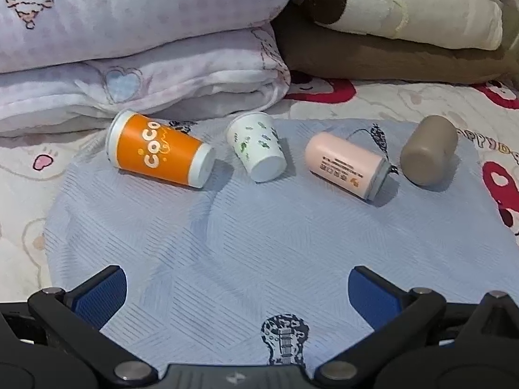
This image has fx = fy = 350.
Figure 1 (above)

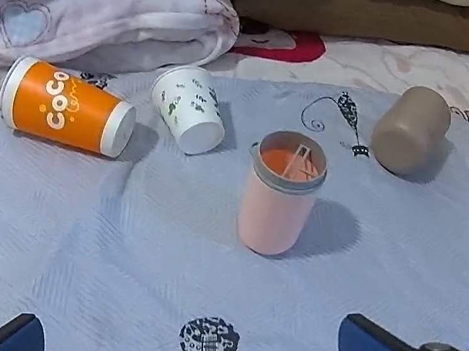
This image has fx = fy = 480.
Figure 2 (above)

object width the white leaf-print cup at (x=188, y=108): 2.4 inches.
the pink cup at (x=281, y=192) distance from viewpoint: 14.5 inches.
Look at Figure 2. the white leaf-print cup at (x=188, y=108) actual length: 4.0 inches.
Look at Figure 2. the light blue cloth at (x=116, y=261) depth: 17.0 inches.
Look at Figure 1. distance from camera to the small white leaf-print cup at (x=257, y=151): 18.0 inches.
